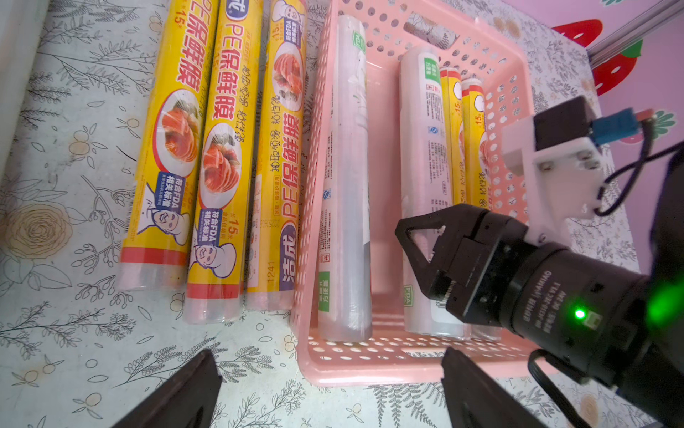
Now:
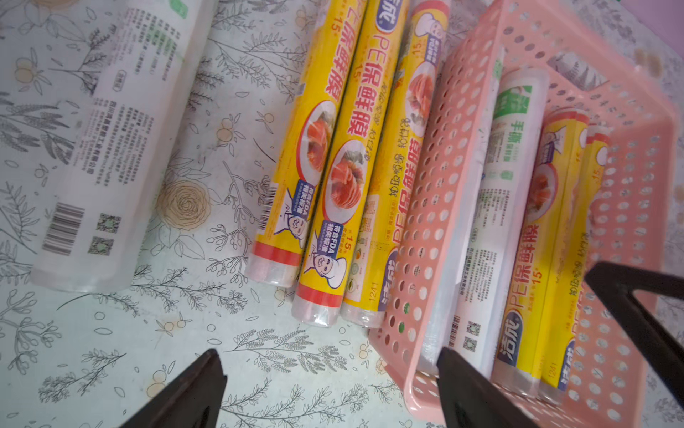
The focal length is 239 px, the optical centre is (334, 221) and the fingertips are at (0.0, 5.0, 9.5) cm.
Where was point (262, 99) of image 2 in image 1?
[121, 105]
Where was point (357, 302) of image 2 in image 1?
[256, 287]
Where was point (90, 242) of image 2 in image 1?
out of view
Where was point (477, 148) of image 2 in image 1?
[354, 113]
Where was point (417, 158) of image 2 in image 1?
[296, 132]
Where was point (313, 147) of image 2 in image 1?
[173, 137]
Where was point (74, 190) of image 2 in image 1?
out of view
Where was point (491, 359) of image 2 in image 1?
[430, 314]
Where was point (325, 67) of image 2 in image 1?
[174, 58]
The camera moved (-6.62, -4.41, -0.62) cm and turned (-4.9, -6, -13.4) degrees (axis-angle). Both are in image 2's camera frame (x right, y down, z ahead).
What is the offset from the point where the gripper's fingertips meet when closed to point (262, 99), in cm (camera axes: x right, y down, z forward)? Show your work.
Match in image 1: (121, 105)
Lens distortion: small
Without the rotation = (121, 105) rotated by (4.9, 6, 13.4) degrees = (185, 46)
Disparity in x = 185 - 262 = -77 px
Pixels from centre = 185 - 334 = -149 px
Depth = (focal length * move right - pixels from centre * move ahead) / disparity = (239 * (-6.62) - (-149) * (-0.62)) / (-77) = (-1582.18 - 92.38) / (-77) = -1674.56 / (-77) = 21.7 cm
Right of the camera: about -6.5 cm
Down from the camera: about -10.4 cm
Offset = (right, down, depth) - fingertips = (-6.5, -10.4, 21.7) - (0.0, 5.0, 9.5) = (-6.5, -15.4, 12.2) cm
Would closing now pinch that exact spot? no
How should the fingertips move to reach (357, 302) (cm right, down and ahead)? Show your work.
Match in image 1: (256, 287)
Lens distortion: small
Without the rotation = (256, 287) rotated by (4.9, 6, 13.4) degrees = (274, 248)
Disparity in x = 274 - 357 = -83 px
Pixels from centre = 274 - 334 = -60 px
Depth = (focal length * move right - pixels from centre * move ahead) / disparity = (239 * (-6.62) - (-60) * (-0.62)) / (-83) = (-1582.18 - 37.2) / (-83) = -1619.38 / (-83) = 19.5 cm
Right of the camera: about 1.9 cm
Down from the camera: about 6.2 cm
Offset = (right, down, depth) - fingertips = (1.9, 6.2, 19.5) - (0.0, 5.0, 9.5) = (1.9, 1.2, 10.0) cm
Would closing now pinch that exact spot? no
